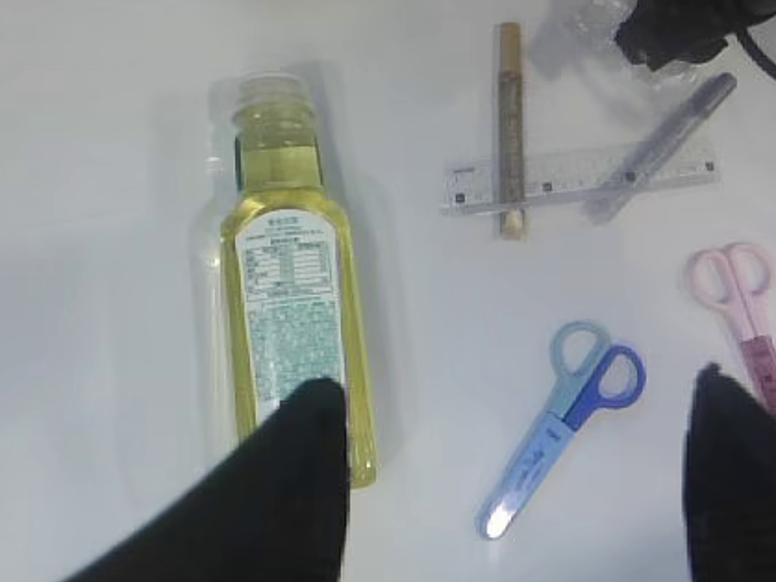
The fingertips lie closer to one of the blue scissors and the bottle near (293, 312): the bottle.
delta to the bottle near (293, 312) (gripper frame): 9.7 cm left / 11.9 cm down / 25.8 cm forward.
